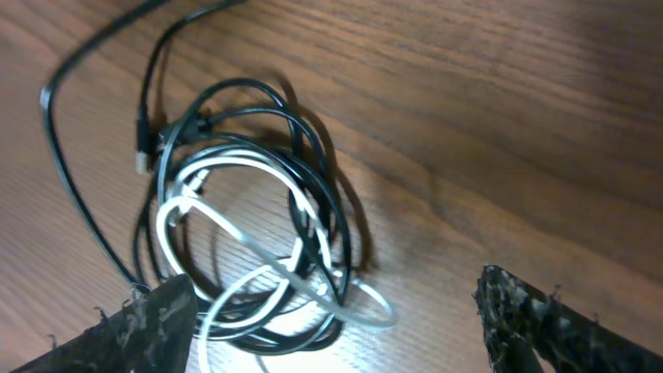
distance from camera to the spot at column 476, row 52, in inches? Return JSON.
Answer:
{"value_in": 7}
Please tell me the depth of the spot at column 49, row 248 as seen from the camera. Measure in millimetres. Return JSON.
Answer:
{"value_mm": 231}
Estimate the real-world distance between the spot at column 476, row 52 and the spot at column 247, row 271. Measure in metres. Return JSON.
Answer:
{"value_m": 0.17}
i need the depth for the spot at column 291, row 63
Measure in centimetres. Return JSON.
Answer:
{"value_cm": 20}
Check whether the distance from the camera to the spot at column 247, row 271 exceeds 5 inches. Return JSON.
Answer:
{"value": true}
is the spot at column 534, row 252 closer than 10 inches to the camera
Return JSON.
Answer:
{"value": true}
